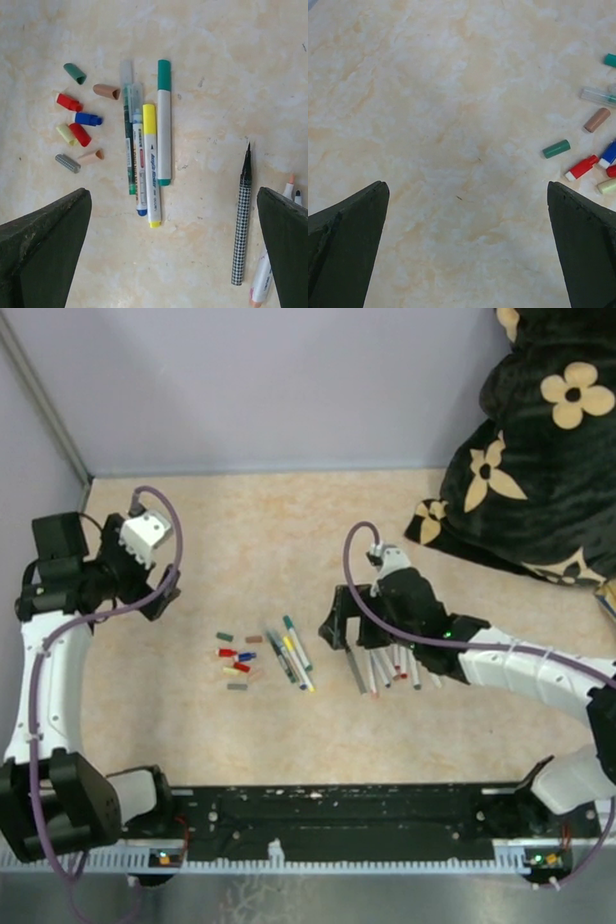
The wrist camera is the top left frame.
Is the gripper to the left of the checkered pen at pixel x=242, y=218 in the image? Yes
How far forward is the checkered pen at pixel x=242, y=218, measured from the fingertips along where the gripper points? Approximately 3.0 cm
